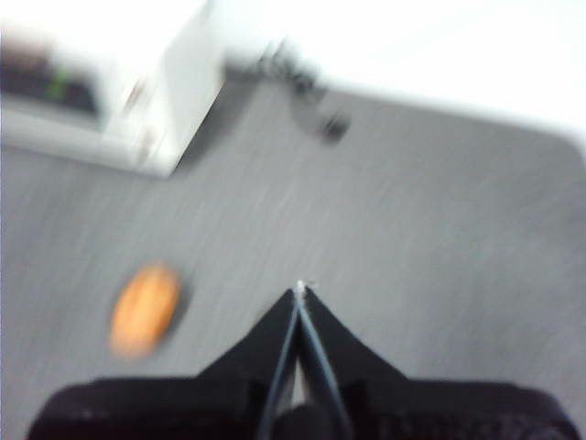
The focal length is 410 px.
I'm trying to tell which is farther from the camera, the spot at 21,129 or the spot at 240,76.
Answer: The spot at 240,76 is deeper.
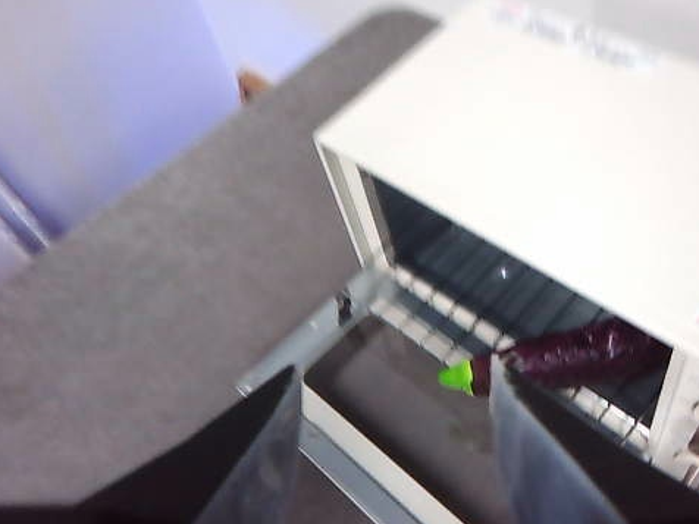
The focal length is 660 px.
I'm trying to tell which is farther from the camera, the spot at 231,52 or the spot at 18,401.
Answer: The spot at 231,52 is deeper.
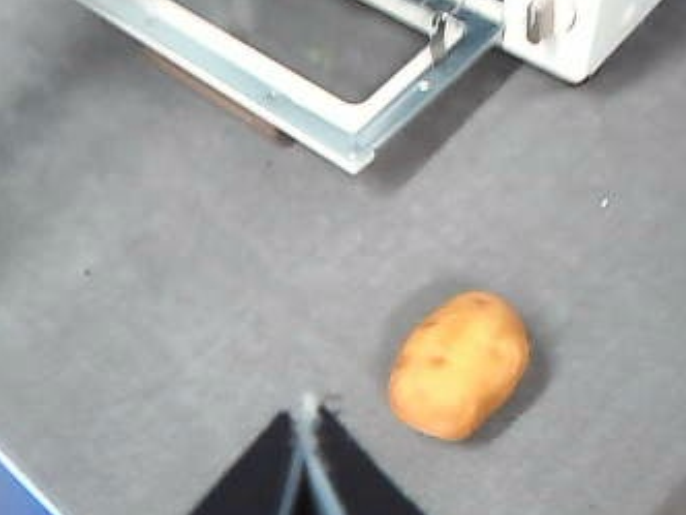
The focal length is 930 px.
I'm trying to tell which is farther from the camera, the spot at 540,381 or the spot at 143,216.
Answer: The spot at 143,216 is deeper.
